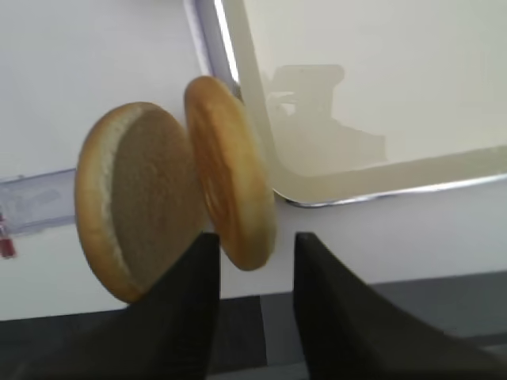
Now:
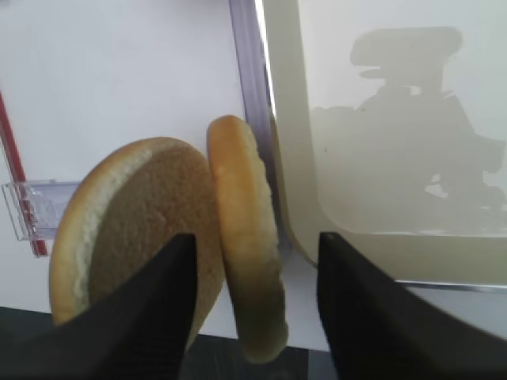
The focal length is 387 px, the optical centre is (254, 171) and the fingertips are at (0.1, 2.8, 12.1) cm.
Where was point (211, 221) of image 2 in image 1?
[189, 180]
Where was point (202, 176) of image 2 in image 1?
[178, 139]
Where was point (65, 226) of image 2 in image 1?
[85, 162]
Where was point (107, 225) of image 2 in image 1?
[119, 162]
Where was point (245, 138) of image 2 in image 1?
[226, 88]
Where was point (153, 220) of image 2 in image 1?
[148, 169]
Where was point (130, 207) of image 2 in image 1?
[131, 154]
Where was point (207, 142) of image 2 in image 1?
[186, 102]
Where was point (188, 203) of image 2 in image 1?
[171, 161]
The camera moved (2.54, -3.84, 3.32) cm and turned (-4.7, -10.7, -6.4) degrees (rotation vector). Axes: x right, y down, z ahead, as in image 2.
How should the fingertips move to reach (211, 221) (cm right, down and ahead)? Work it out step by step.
Match in image 1: (189, 180)
Lens distortion: small
Corrected for the turn = (189, 180) rotated by (4.7, 10.7, 6.4) degrees = (263, 145)
Parallax in y = 145 - 221 = -76 px
Pixels from centre = 145 - 171 = -26 px
Depth = (focal length * move down - pixels from centre * move ahead) / parallax = (387 * (-3.84) - (-26) * 3.32) / (-76) = (-1486.08 - (-86.32)) / (-76) = -1399.76 / (-76) = 18.4 cm
Right of the camera = (x - centre x) * depth / focal length = (211 - 254) * 18.4 / 387 = -2.0 cm
Down from the camera = (y - centre y) * depth / focal length = (221 - 171) * 18.4 / 387 = 2.4 cm
Offset = (right, down, depth) - fingertips = (-2.0, 2.4, 18.4) - (0.1, 2.8, 12.1) = (-2.1, -0.4, 6.3) cm
Would the fingertips close on that exact spot? no
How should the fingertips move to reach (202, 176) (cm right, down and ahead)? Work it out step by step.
Match in image 1: (178, 139)
Lens distortion: small
Corrected for the turn = (178, 139) rotated by (4.7, 10.7, 6.4) degrees = (256, 103)
Parallax in y = 103 - 176 = -73 px
Pixels from centre = 103 - 171 = -68 px
Depth = (focal length * move down - pixels from centre * move ahead) / parallax = (387 * (-3.84) - (-68) * 3.32) / (-73) = (-1486.08 - (-225.76)) / (-73) = -1260.32 / (-73) = 17.3 cm
Right of the camera = (x - centre x) * depth / focal length = (202 - 254) * 17.3 / 387 = -2.3 cm
Down from the camera = (y - centre y) * depth / focal length = (176 - 171) * 17.3 / 387 = 0.2 cm
Offset = (right, down, depth) - fingertips = (-2.3, 0.2, 17.3) - (0.1, 2.8, 12.1) = (-2.4, -2.6, 5.2) cm
Would the fingertips close on that exact spot? no
